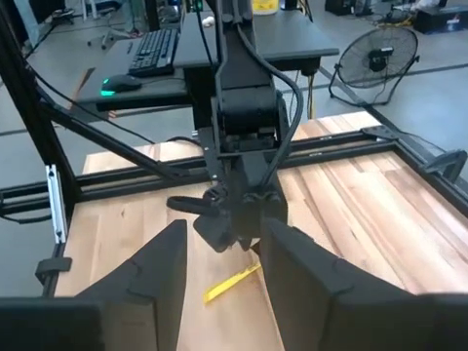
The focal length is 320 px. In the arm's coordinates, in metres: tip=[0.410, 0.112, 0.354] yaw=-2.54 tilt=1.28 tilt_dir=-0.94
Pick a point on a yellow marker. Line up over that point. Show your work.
Yellow marker: pixel (223, 287)
Where the gripper would land: below the picture
Error right in the picture ≈ -0.008 m
Error up in the picture ≈ 0.211 m
Picture right, in the arm's axes = (cos(yaw), sin(yaw)) = (cos(-2.54), sin(-2.54)) = (-0.824, -0.566)
Picture up, in the arm's axes = (-sin(yaw), cos(yaw)) = (0.566, -0.824)
Move = error right × picture right + error up × picture up = -0.008 × (-0.824, -0.566) + 0.211 × (0.566, -0.824) = (0.126, -0.169) m
Goal = tip + move = (0.410, 0.112) + (0.126, -0.169) = (0.536, -0.057) m
Distance to move = √(0.126² + (-0.169)²) = 0.211 m
Lined up before moving (within 0.02 m)? 0.211 ≥ 0.02, so no
